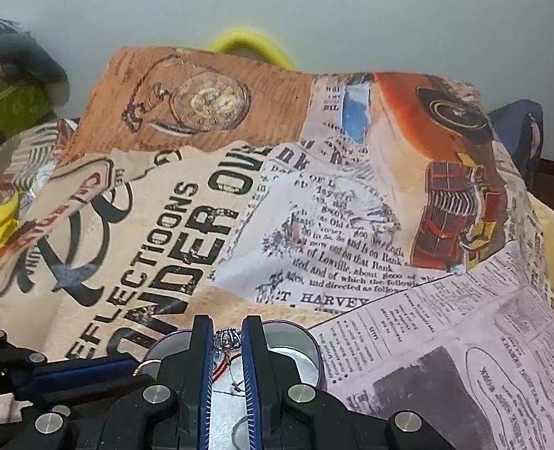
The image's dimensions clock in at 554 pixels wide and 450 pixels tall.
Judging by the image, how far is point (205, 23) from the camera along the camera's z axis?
1178mm

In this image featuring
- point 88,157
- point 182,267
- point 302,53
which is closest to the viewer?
point 182,267

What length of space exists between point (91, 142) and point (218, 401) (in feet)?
1.613

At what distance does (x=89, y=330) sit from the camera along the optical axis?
21.6cm

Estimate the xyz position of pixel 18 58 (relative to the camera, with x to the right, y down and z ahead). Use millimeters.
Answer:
(-1114, -786, 1095)

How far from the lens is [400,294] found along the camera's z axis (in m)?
0.239

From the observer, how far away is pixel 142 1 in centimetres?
111.4

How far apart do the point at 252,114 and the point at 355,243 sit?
1.060 ft

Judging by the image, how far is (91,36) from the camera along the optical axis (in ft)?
3.995

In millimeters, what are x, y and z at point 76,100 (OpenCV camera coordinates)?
(-986, -653, 1458)

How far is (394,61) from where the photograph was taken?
3.900 feet

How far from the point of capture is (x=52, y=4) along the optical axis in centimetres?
109.3

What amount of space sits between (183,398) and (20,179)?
99.7cm

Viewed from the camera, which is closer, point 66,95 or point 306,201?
point 306,201

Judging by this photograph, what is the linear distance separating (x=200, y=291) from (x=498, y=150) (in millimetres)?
506

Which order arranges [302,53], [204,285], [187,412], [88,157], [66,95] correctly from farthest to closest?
[66,95] → [302,53] → [88,157] → [204,285] → [187,412]

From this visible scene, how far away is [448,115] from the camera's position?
0.533 meters

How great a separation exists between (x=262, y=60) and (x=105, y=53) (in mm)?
713

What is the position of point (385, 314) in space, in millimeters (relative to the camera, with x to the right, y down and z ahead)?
(76, 60, 224)

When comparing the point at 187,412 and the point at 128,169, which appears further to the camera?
the point at 128,169

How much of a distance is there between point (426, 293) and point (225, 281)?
15.1cm

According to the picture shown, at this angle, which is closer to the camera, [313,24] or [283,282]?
[283,282]

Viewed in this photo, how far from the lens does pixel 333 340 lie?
213mm
